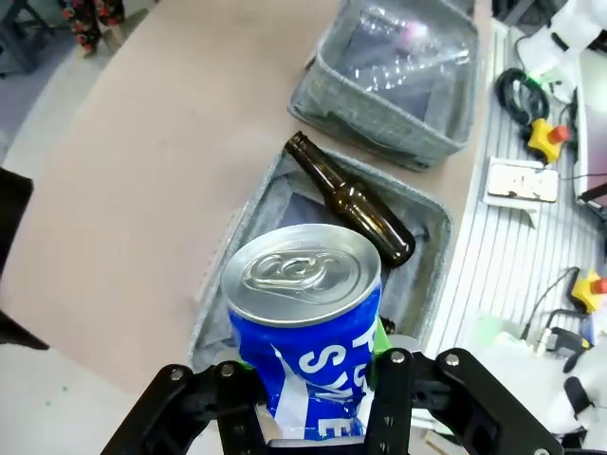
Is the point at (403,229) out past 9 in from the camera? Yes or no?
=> Yes
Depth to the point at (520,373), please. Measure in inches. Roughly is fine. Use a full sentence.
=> The z-distance from the camera to the point at (520,373) is 17 in.
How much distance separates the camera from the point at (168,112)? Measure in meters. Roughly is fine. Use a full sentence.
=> The camera is separated from the point at (168,112) by 0.44 m.
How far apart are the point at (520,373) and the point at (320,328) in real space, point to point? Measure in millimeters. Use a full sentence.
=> The distance from the point at (520,373) to the point at (320,328) is 504 mm.
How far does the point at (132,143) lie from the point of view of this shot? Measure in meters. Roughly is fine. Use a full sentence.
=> The point at (132,143) has a depth from the camera of 0.42 m.
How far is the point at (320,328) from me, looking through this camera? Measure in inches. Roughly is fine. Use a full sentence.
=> From where the picture was taken, the point at (320,328) is about 4 in away.
